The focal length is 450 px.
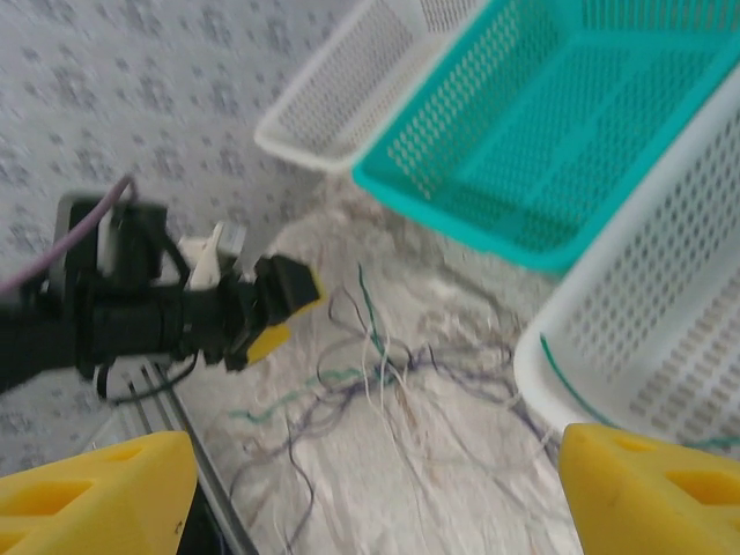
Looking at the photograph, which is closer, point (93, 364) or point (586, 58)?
point (93, 364)

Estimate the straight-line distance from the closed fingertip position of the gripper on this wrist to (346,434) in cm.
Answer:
36.3

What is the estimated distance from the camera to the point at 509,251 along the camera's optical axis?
0.314 meters

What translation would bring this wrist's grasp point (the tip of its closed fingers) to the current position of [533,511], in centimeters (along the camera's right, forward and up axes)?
(11.5, 22.8, -13.3)

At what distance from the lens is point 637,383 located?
1.046 ft

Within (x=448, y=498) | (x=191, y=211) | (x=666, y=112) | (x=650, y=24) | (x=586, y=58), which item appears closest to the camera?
(x=448, y=498)

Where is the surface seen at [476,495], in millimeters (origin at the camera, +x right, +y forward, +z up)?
(81, 347, -168)

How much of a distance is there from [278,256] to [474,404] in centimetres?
21.3

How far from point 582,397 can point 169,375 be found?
560mm

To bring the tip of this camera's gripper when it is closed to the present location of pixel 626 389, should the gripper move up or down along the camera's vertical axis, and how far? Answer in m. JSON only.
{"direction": "down", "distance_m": 0.044}

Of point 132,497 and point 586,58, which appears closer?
point 132,497

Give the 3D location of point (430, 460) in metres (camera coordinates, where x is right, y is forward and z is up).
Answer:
(0.050, 0.380, -0.154)

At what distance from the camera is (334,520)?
39.9 cm

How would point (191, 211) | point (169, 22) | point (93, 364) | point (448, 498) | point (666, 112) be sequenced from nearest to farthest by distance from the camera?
point (93, 364), point (448, 498), point (666, 112), point (169, 22), point (191, 211)

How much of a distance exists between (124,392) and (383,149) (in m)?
0.541

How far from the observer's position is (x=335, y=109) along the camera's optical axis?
68.5cm

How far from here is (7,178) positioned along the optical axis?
1.649ft

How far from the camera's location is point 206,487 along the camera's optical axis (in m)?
0.496

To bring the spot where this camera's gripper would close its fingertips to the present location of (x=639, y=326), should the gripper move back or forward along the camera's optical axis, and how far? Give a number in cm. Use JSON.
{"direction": "forward", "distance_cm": 22.0}

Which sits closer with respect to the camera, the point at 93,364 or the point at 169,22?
the point at 93,364

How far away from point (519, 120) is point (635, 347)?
0.300 meters

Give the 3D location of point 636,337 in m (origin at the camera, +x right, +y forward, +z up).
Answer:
(0.186, 0.315, -0.042)

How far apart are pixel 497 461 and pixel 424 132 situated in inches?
13.00

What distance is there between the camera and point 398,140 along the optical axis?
47.1 centimetres

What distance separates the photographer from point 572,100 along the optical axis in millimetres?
485

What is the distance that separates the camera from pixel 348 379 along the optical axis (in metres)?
0.468

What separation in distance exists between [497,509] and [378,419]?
13.2cm
